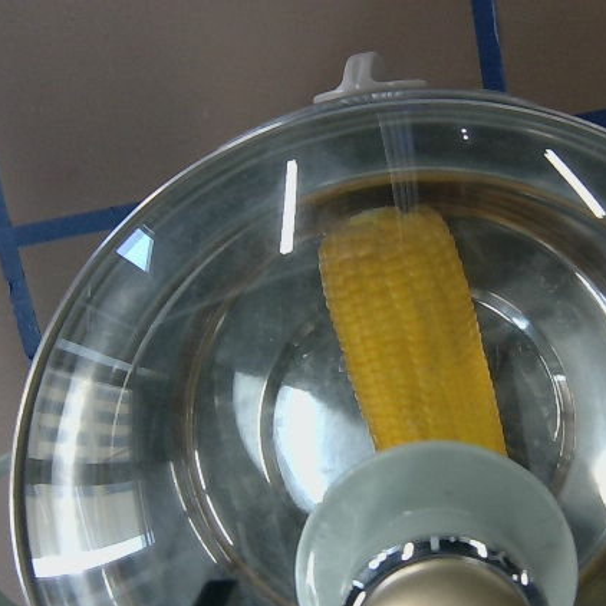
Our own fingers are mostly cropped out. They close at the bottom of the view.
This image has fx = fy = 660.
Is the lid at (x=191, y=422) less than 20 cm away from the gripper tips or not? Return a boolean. True
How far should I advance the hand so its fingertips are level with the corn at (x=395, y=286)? 73 mm
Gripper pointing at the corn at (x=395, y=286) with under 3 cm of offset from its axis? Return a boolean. False
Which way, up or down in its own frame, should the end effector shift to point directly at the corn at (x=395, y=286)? Up
